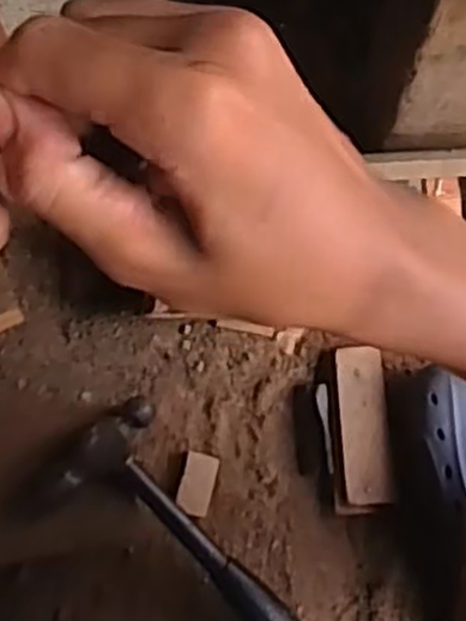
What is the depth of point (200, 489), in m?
0.729
